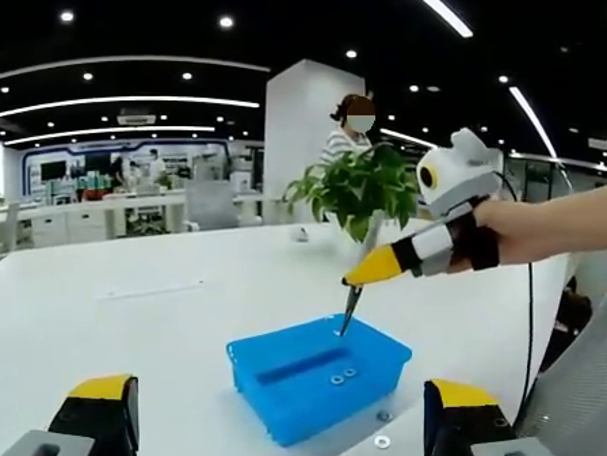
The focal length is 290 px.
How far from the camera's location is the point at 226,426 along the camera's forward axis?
21.6cm

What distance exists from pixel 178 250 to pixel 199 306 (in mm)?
416

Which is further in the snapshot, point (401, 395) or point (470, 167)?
point (401, 395)

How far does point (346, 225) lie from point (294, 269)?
0.597 feet

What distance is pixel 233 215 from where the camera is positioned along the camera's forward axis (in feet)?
7.64

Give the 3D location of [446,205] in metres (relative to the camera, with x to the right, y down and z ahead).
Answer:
(0.142, -0.023, 0.259)

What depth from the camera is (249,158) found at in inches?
202.22

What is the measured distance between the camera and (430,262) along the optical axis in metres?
0.23

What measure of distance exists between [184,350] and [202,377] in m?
0.07

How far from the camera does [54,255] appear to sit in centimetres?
66.0

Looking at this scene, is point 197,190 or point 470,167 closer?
point 470,167

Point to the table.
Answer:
(37, 338)

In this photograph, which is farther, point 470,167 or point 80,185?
point 80,185

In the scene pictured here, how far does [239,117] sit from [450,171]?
17.266ft

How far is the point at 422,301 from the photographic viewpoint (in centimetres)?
52.9

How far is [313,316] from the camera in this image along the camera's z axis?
1.514 ft

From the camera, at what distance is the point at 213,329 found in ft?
1.31

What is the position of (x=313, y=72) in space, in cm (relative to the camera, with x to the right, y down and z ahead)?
(14.0, -179.9, 297.5)
